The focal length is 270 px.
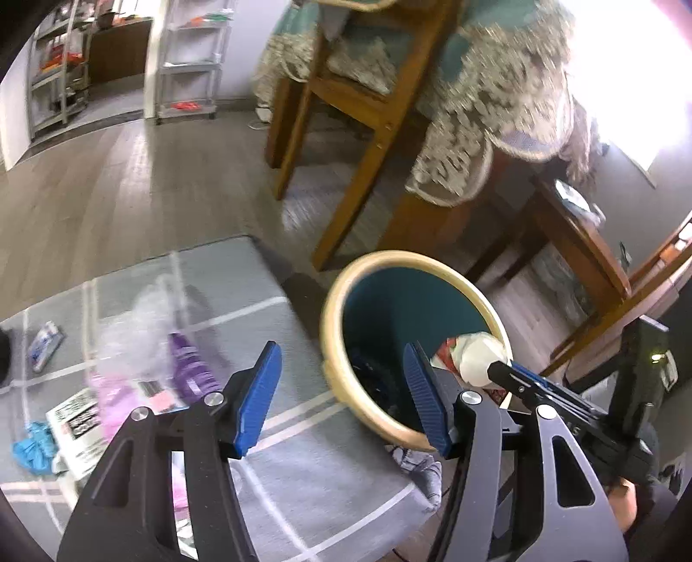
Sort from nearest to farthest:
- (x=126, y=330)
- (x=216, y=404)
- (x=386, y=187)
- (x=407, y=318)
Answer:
(x=216, y=404), (x=126, y=330), (x=407, y=318), (x=386, y=187)

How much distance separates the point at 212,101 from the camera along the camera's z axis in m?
1.088

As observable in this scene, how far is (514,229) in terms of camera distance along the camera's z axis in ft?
1.849

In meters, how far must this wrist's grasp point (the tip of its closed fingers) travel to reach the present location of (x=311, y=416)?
0.131

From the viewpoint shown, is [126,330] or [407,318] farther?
[407,318]

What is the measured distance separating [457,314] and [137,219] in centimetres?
81.4

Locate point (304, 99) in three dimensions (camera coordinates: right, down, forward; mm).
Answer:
(-103, -482, 574)

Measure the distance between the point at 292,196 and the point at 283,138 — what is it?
0.232m

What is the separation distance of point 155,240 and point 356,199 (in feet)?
1.684

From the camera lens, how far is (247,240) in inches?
13.07

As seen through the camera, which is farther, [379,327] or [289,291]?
[289,291]

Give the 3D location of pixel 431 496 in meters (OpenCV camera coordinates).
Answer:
(0.103, 0.250, 0.226)

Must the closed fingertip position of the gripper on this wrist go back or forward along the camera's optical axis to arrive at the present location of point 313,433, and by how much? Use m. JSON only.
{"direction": "forward", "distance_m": 0.083}

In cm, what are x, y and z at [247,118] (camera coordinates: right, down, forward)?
(-52.4, -89.9, 118.2)

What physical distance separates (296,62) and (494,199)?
4.522 ft

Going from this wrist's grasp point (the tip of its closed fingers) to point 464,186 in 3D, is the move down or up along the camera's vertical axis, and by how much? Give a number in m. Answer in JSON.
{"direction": "up", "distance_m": 0.174}

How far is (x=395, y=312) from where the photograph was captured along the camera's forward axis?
434 mm

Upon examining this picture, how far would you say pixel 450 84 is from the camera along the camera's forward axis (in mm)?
310

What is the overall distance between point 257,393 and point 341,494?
0.179 metres

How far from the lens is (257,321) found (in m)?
0.267

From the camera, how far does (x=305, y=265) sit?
0.657 m

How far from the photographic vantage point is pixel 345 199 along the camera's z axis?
53.5cm

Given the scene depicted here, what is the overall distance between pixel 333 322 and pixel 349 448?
0.124m

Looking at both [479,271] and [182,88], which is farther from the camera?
[182,88]

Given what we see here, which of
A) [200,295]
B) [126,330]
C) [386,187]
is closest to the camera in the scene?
[126,330]

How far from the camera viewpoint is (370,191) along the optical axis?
0.499 m

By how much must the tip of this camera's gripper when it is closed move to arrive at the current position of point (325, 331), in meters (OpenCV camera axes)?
(-0.017, 0.011, 0.120)
